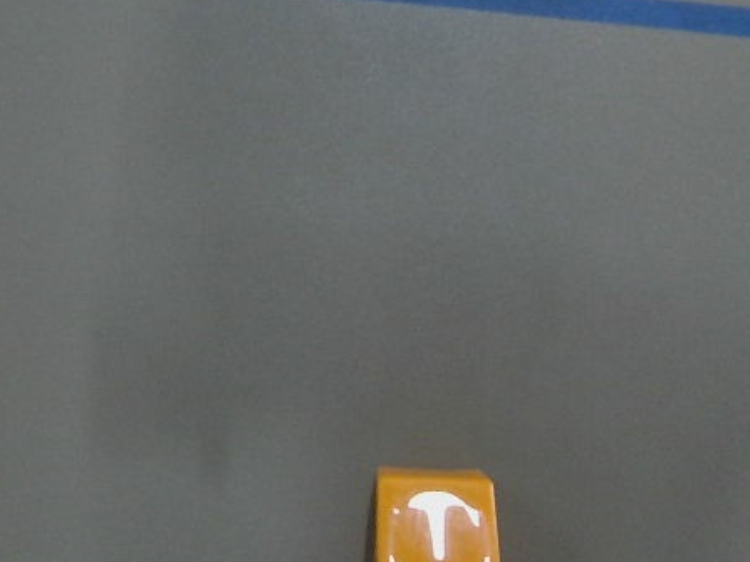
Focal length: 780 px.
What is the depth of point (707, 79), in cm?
24.5
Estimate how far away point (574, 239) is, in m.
0.238
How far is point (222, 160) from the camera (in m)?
0.242
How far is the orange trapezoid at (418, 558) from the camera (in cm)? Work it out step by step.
Actual span ≈ 3.2 cm
Opposite edges: (373, 558), (499, 558)
Span in the image = 499 − 373 = 126 px
Distance from the camera = focal length × actual span ÷ span in the image = 780 × 3.2 ÷ 126 = 19.8 cm
